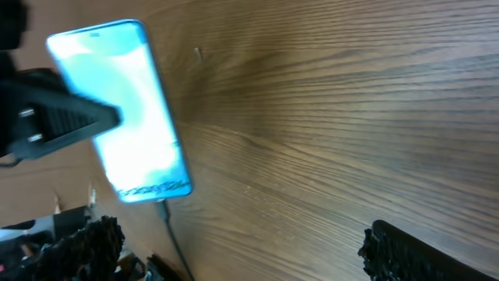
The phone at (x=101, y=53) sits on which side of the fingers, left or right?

left

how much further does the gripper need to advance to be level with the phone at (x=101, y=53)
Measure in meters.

roughly 0.130m

